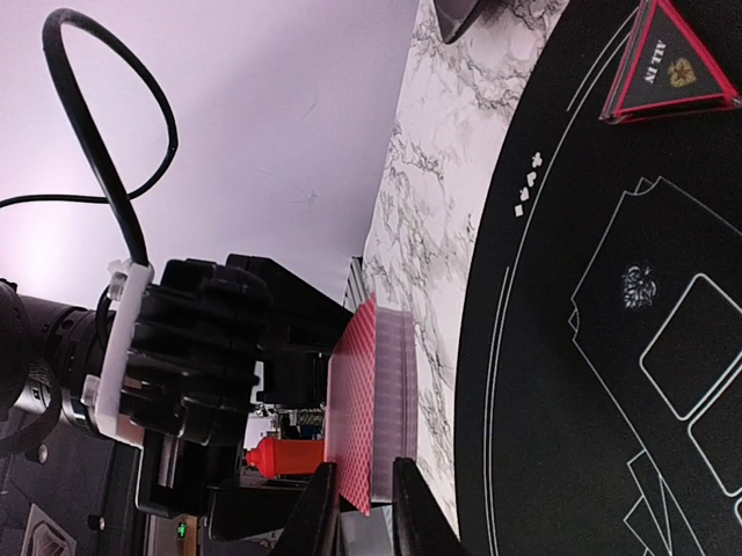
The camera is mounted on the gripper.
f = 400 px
fingertips to the black triangular marker near (668, 75), full move in tool frame pls
A: right by 12 cm, then up by 11 cm, then forward by 7 cm B: right by 12 cm, then down by 11 cm, then forward by 7 cm C: left by 12 cm, then down by 11 cm, then forward by 7 cm D: left by 12 cm, then up by 11 cm, then forward by 7 cm
Answer: A
